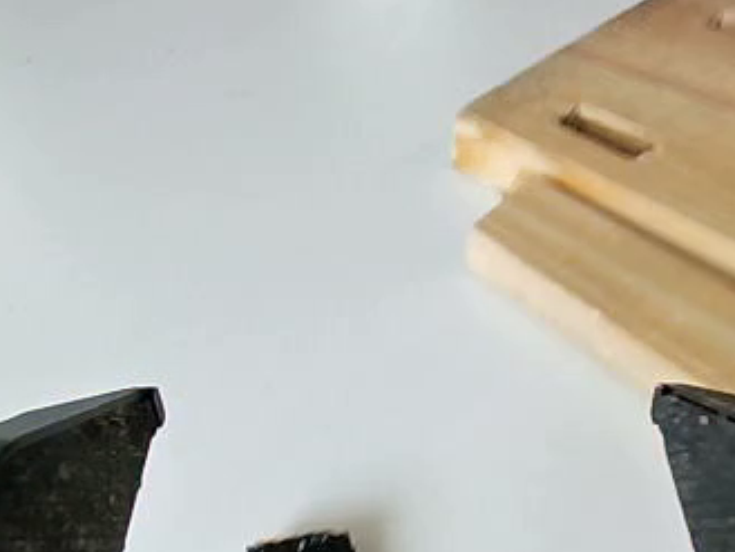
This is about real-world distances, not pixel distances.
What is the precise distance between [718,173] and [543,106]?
0.063 meters

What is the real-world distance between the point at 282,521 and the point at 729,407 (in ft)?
0.420

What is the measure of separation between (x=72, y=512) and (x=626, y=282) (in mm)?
159

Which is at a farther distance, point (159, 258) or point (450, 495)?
point (159, 258)

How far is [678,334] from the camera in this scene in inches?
6.87

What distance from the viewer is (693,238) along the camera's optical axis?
0.630ft

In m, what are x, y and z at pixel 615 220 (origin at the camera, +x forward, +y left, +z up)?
(0.208, -0.076, 0.017)

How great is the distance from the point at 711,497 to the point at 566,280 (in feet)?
0.398

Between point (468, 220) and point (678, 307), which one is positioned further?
point (468, 220)

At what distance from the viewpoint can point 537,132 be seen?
0.232 m

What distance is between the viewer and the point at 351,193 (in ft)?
0.883

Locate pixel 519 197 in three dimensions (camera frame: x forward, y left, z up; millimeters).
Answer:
(223, -49, 25)

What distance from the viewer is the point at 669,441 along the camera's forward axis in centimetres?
9.0

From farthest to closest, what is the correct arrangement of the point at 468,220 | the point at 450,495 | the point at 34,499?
the point at 468,220
the point at 450,495
the point at 34,499

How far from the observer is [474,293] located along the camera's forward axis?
223 mm

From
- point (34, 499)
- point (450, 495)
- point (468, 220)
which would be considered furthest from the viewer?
point (468, 220)

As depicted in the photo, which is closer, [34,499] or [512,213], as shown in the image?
[34,499]

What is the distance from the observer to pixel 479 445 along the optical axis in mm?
182

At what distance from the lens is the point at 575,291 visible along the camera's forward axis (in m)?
0.192

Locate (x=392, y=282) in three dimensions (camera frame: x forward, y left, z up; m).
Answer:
(0.232, -0.009, -0.003)

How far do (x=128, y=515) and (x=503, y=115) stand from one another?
0.194 metres

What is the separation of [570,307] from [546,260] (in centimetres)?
1.7

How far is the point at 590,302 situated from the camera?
188mm
